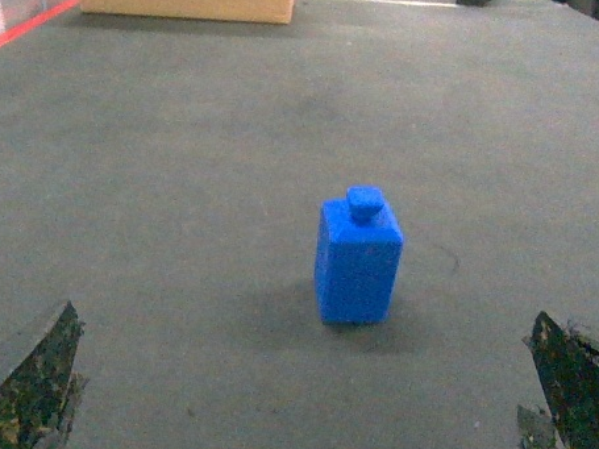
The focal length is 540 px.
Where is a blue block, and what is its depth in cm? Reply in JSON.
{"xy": [360, 237], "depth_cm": 32.7}
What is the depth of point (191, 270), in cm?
40.6
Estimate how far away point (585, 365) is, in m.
0.09
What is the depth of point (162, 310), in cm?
36.9
